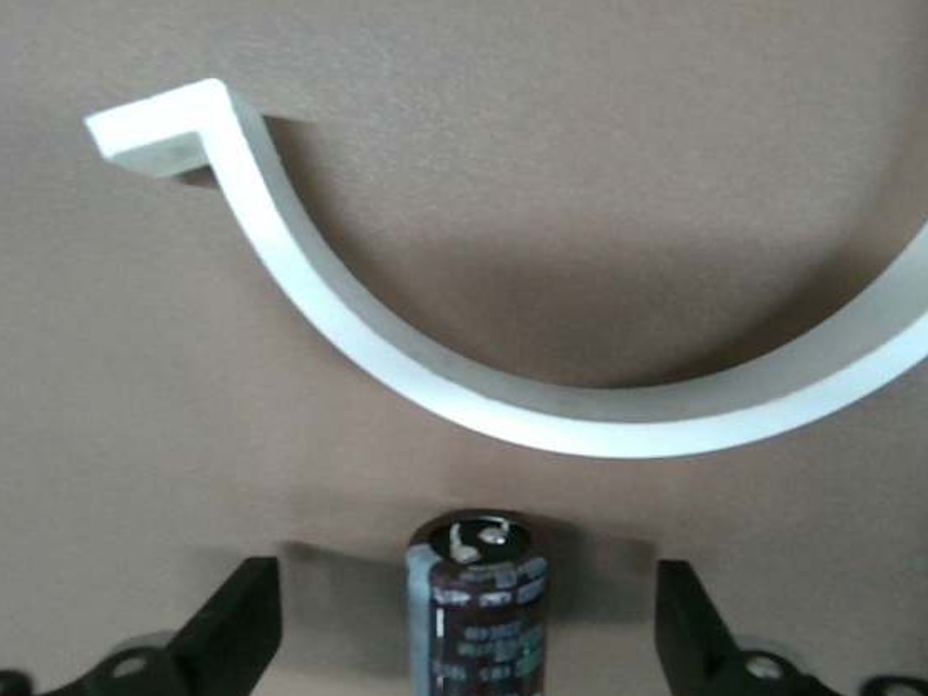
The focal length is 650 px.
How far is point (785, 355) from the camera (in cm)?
13.4
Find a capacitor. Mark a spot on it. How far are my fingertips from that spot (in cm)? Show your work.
Where the fingertips would meet: at (468, 595), depth: about 16.4 cm
Capacitor: at (475, 561), depth: about 12.9 cm
Ahead = object depth - fingertip depth = 12.9 - 16.4 = -3.5 cm
Right of the fingertips: about 0.4 cm
Down from the fingertips: about -2.0 cm
Straight-line distance = sqrt(ahead^2 + right^2 + down^2) = sqrt((-3.5)^2 + 0.4^2 + (-2.0)^2) = 4.1 cm
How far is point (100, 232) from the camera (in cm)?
14.0
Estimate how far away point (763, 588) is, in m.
0.150
